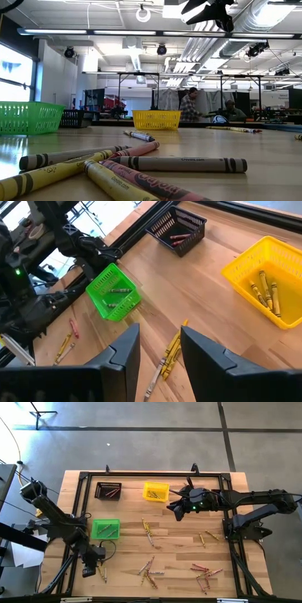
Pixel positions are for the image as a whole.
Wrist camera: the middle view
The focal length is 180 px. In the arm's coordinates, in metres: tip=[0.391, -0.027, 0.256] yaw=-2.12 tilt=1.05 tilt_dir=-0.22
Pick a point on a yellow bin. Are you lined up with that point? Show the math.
Yellow bin: pixel (273, 284)
Going straight down, the gripper lands at: (231, 391)
Gap right in the picture ≈ 0.119 m
Gap up in the picture ≈ 0.171 m
Picture right, in the arm's axes = (cos(yaw), sin(yaw)) = (cos(-2.12), sin(-2.12)) = (-0.522, -0.853)
Picture up, in the arm's axes = (-sin(yaw), cos(yaw)) = (0.853, -0.522)
Move = gap right * picture right + gap up * picture up = 0.119 * (-0.522, -0.853) + 0.171 * (0.853, -0.522) = (0.084, -0.191) m
New position = tip + move = (0.391, -0.027) + (0.084, -0.191) = (0.475, -0.218) m
Distance to move = sqrt(0.084^2 + (-0.191)^2) = 0.209 m
Lined up (within 0.02 m)? 0.209 >= 0.02, so no
